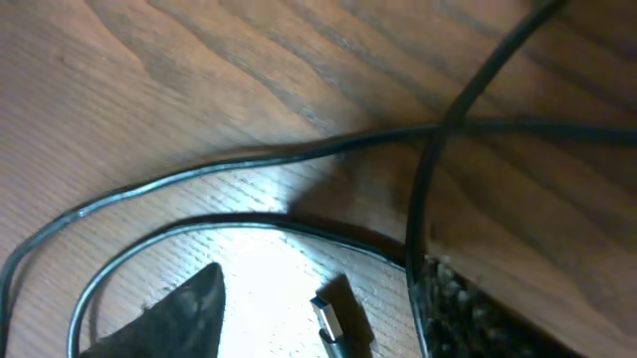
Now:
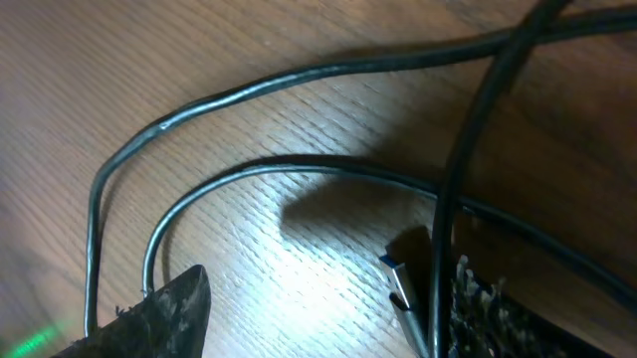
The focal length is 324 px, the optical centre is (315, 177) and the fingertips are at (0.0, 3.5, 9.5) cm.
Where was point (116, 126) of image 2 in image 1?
[32, 205]
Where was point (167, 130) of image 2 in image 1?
[85, 216]
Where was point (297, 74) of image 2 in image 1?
[193, 170]
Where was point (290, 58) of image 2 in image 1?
[191, 148]
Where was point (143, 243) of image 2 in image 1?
[61, 315]
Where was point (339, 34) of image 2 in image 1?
[227, 130]
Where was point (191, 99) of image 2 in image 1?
[108, 182]
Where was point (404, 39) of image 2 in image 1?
[275, 136]
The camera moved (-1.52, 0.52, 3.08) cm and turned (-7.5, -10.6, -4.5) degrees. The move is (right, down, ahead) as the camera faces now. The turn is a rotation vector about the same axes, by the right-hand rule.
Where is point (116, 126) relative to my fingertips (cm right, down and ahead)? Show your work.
In image 1: (32, 205)
Lens distortion: small, but the parallax is too slight for a reliable depth
Depth by eye ≈ 13.8 cm
Right of the camera = (x - centre x) * depth / focal length = (116 - 315) * 13.8 / 324 = -8.5 cm
Down from the camera = (y - centre y) * depth / focal length = (126 - 177) * 13.8 / 324 = -2.2 cm
Offset = (right, down, depth) - fingertips = (-8.5, -2.2, 13.8) - (0.0, 3.5, 9.5) = (-8.5, -5.7, 4.3) cm
Between the fingers? no
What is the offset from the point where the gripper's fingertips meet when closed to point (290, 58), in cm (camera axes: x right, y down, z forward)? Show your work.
In image 1: (191, 148)
Lens distortion: small
With the camera's turn undone = (191, 148) rotated by (7.5, 10.6, 4.5) degrees = (258, 100)
Parallax in y = 100 - 58 = 42 px
Pixels from centre = 100 - 177 = -77 px
Depth = (focal length * move down - pixels from centre * move ahead) / parallax = (324 * 0.52 - (-77) * 3.08) / 42 = (168.48 - (-237.16)) / 42 = 405.64 / 42 = 9.7 cm
Right of the camera = (x - centre x) * depth / focal length = (290 - 315) * 9.7 / 324 = -0.7 cm
Down from the camera = (y - centre y) * depth / focal length = (58 - 177) * 9.7 / 324 = -3.6 cm
Offset = (right, down, depth) - fingertips = (-0.7, -3.6, 9.7) - (0.0, 3.5, 9.5) = (-0.7, -7.1, 0.2) cm
Between the fingers? no
